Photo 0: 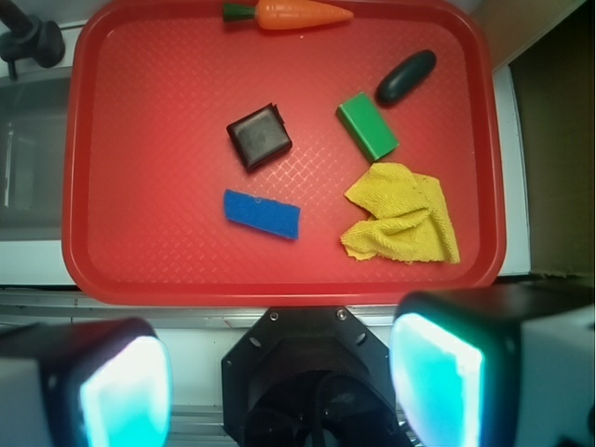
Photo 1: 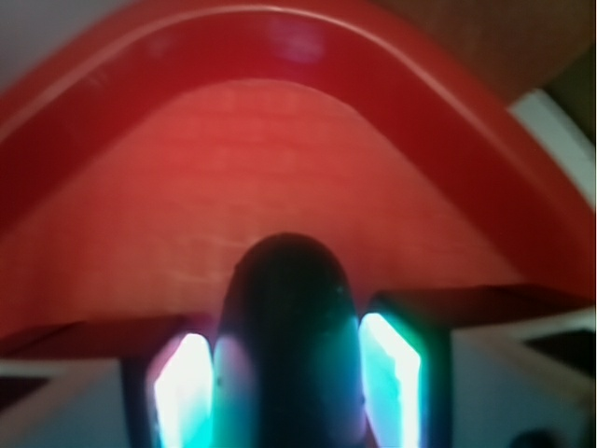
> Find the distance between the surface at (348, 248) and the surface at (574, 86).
9.2 cm
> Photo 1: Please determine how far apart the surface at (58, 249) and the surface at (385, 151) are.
8.0 cm
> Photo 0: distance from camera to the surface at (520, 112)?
30.2 cm
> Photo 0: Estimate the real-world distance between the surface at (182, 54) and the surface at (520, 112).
35.2 cm
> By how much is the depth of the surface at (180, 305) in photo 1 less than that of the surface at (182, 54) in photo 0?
23.0 cm
